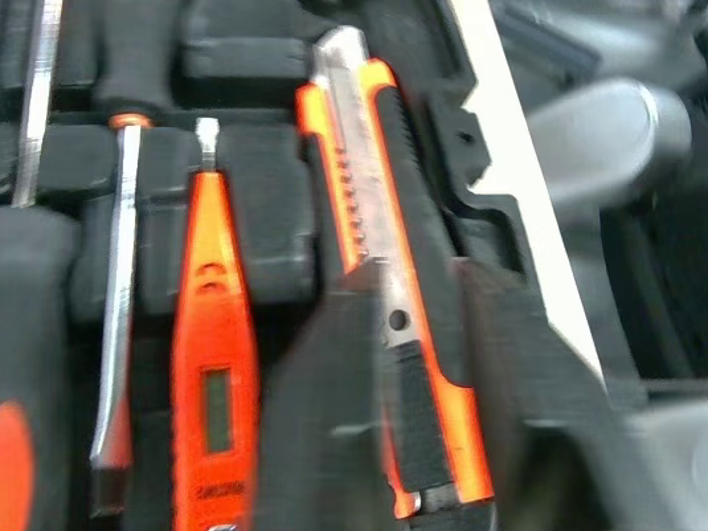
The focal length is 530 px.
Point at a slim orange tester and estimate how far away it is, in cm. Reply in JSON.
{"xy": [209, 366], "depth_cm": 11.2}
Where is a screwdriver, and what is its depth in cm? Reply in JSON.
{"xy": [118, 313], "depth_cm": 11.6}
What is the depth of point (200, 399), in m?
0.109
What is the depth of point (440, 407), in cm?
10.2
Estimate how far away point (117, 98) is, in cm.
13.9
